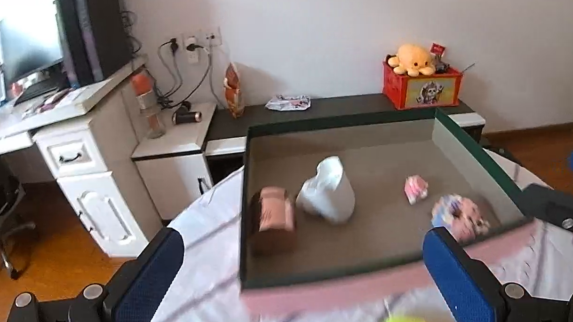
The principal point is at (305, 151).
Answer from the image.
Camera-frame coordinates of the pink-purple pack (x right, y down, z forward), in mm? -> (165, 72, 261)
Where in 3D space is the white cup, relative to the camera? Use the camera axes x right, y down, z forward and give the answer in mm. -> (24, 46, 272)
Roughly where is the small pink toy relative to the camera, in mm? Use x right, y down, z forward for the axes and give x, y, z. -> (131, 49, 309)
